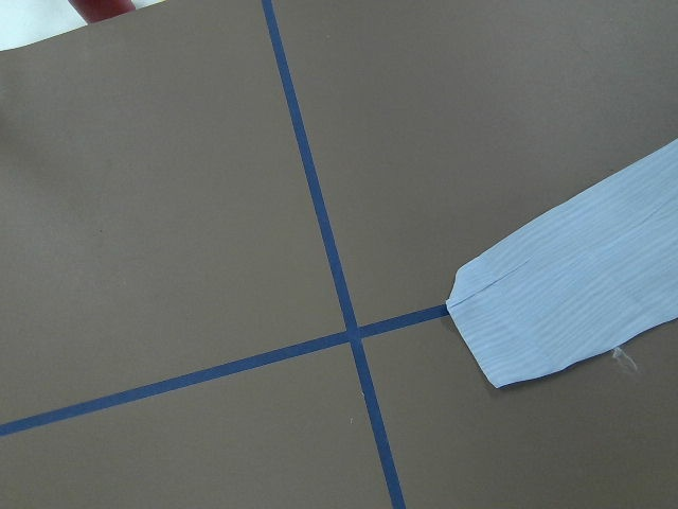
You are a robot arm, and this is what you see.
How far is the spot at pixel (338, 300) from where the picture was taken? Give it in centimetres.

43.3 cm

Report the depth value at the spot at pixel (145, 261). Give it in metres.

0.462 m

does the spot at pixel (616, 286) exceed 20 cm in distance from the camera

Yes

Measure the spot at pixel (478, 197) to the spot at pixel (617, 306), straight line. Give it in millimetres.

145 mm

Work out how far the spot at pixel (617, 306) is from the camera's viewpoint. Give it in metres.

0.405 m

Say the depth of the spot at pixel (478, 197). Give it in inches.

17.4 in

